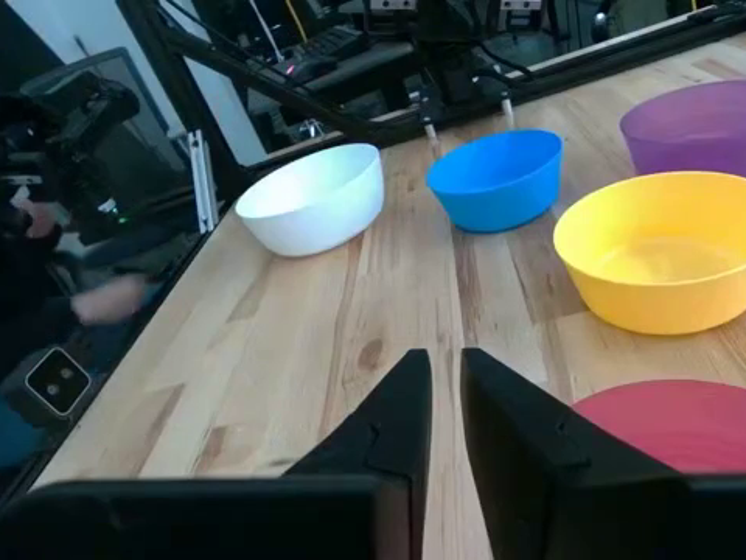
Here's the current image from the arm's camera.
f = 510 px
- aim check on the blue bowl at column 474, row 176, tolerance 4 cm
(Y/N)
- N
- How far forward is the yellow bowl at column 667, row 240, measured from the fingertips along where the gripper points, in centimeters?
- 23.2 cm forward.
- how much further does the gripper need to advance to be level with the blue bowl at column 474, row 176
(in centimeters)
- Still 39.2 cm.
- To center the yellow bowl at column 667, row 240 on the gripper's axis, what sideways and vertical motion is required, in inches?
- Aligning the claw with the yellow bowl at column 667, row 240 in the gripper frame takes 6.4 in right and 1.5 in down.
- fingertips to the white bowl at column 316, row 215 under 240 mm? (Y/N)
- N
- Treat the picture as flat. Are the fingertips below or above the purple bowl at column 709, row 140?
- In the picture, the fingertips are below the purple bowl at column 709, row 140.
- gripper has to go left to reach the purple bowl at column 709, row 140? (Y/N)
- N
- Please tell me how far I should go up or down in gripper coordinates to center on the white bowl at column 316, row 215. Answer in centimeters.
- For the arm to point straight at the white bowl at column 316, row 215, its up/down shift in the gripper frame is 5.4 cm down.
